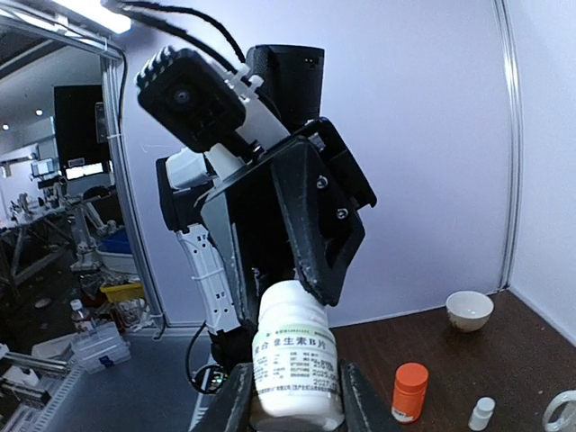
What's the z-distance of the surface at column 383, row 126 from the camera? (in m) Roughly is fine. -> 0.66
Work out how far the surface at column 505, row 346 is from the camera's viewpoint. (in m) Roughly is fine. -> 0.52
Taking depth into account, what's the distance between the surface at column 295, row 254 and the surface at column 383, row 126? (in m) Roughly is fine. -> 0.62
